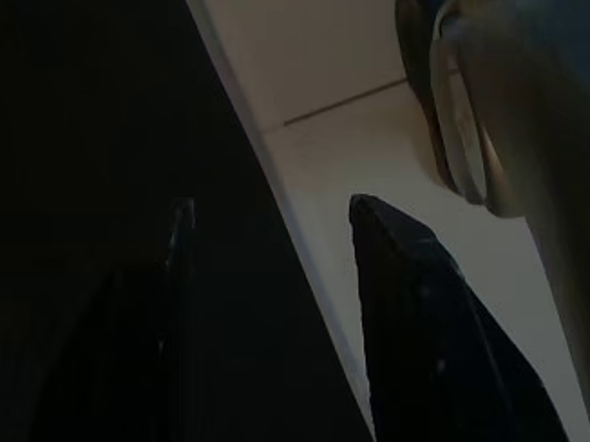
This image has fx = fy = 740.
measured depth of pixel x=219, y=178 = 60.8 centimeters
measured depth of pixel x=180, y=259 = 9.0 centimeters
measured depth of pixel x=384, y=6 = 56.4 centimeters
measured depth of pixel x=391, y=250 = 8.9 centimeters
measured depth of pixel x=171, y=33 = 57.4 centimeters
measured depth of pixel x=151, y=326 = 7.9 centimeters
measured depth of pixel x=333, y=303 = 63.5 centimeters
